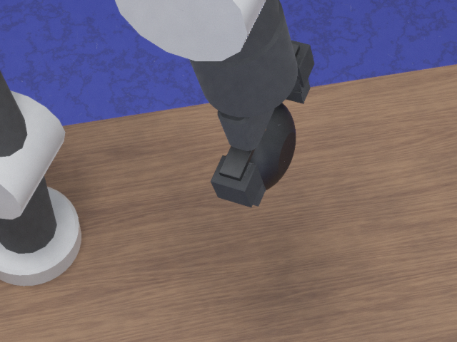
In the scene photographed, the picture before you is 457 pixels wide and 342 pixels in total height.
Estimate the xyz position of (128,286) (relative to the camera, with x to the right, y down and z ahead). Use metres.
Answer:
(-0.114, 0.131, 1.254)

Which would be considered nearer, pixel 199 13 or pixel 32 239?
pixel 199 13

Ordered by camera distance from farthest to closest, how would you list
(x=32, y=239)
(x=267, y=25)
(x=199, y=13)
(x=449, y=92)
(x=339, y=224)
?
(x=449, y=92)
(x=339, y=224)
(x=32, y=239)
(x=267, y=25)
(x=199, y=13)

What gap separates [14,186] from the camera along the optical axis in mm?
1078

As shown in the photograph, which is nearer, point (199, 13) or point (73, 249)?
point (199, 13)

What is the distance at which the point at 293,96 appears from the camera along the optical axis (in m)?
0.917

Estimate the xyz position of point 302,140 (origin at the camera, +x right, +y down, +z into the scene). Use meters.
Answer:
(0.091, -0.038, 1.361)

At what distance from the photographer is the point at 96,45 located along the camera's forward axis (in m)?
2.580

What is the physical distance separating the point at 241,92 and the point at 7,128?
36.2 cm

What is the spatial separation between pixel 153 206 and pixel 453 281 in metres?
0.360

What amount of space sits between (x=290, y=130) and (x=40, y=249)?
436mm

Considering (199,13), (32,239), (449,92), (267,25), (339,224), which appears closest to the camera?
(199,13)

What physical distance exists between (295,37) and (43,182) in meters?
1.508

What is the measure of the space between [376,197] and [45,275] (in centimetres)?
40.0

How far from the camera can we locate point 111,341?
121.8 cm

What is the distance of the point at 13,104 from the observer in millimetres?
1065

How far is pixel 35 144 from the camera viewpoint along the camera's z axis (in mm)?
1100

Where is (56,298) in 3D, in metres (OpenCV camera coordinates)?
(-0.194, 0.144, 1.245)

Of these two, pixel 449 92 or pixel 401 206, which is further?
pixel 449 92

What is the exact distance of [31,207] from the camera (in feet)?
3.817

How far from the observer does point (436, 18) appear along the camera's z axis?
8.626ft

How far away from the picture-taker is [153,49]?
8.445 feet

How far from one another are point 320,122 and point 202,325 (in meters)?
0.311
